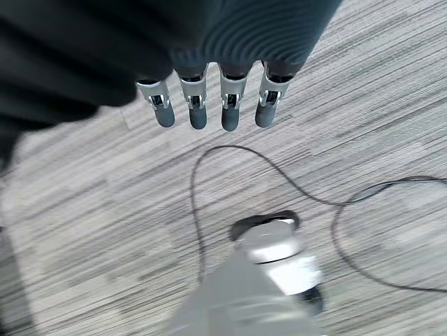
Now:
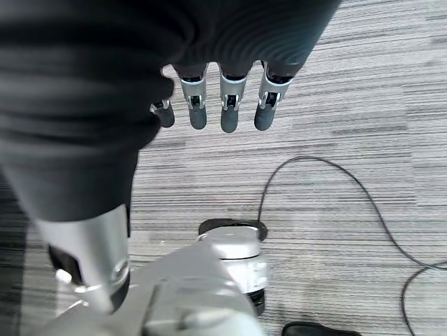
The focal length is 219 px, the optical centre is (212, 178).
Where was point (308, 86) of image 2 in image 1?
hidden
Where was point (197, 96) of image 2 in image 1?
on the gripper
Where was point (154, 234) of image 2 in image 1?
[109, 274]
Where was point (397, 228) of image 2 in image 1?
[305, 182]
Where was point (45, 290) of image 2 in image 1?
out of view
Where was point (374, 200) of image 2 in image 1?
[278, 166]
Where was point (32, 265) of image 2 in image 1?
out of view
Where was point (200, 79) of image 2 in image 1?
on the gripper
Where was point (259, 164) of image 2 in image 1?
[176, 174]
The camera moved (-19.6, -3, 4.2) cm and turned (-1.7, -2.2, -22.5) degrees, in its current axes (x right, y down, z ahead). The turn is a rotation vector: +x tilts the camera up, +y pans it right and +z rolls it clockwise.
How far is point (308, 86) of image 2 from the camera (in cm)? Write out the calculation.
Same point in image 1: hidden, so can't triangulate
Depth by eye ~ 60.2 cm
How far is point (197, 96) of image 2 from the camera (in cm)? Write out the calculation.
Same point in image 1: it moves with the camera, so can't triangulate
Depth by eye ~ 15.7 cm
